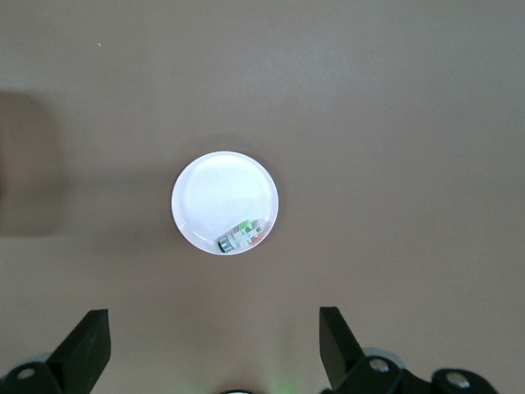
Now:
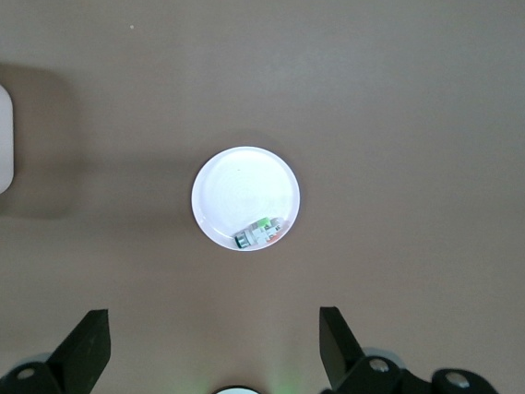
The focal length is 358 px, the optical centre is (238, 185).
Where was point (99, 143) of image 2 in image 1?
[77, 160]
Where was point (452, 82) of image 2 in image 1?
[420, 71]
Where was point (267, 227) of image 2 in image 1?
[248, 229]
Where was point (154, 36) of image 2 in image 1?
[121, 51]
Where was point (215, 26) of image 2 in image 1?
[180, 36]
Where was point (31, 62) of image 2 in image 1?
[6, 86]
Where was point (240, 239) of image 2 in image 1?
[222, 243]
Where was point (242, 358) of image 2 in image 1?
[237, 362]
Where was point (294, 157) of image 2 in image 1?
[270, 158]
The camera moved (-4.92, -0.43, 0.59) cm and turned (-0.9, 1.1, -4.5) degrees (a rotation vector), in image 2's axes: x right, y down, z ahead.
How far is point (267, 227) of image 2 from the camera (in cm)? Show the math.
In image 1: (248, 229)
Lens distortion: small
Corrected for the turn = (248, 229) rotated by (0.9, -1.1, 4.5) degrees = (238, 224)
Parallax in x = 238 − 267 = -29 px
Pixels from centre = 238 − 238 = 0 px
Depth = (focal length × move right − pixels from centre × move ahead) ÷ parallax = (358 × (-4.92) − 0 × 0.59) ÷ (-29) = (-1761.36 − 0) ÷ (-29) = -1761.36 ÷ (-29) = 60.7 cm
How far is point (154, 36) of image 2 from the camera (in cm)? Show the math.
In image 1: (121, 51)
Lens distortion: small
Corrected for the turn = (121, 51) rotated by (0.9, -1.1, 4.5) degrees = (124, 35)
Parallax in x = 124 − 154 = -30 px
Pixels from centre = 124 − 238 = -114 px
Depth = (focal length × move right − pixels from centre × move ahead) ÷ parallax = (358 × (-4.92) − (-114) × 0.59) ÷ (-30) = (-1761.36 − (-67.26)) ÷ (-30) = -1694.1 ÷ (-30) = 56.5 cm
